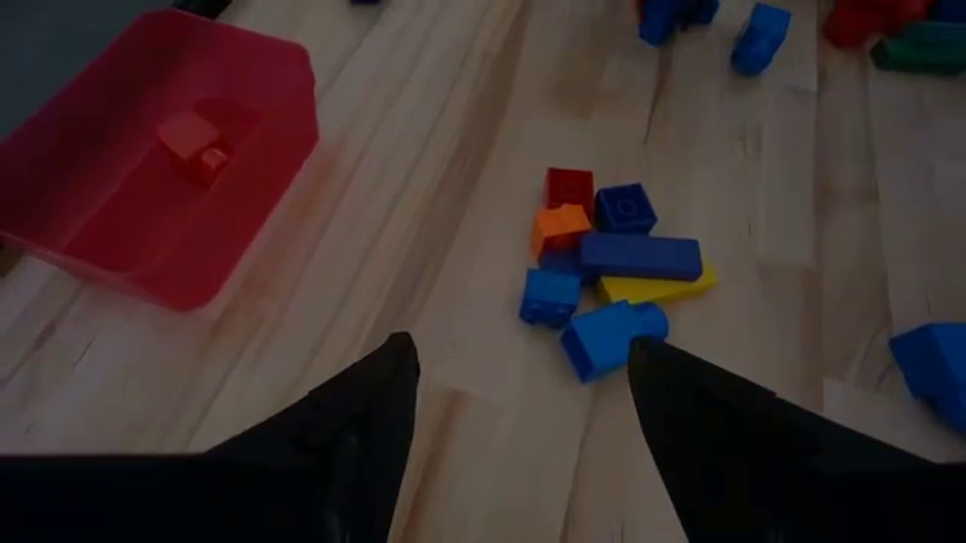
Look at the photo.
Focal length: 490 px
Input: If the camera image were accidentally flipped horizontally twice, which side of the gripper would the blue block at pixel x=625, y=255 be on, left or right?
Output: Right.
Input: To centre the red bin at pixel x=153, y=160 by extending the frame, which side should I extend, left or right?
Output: Left.
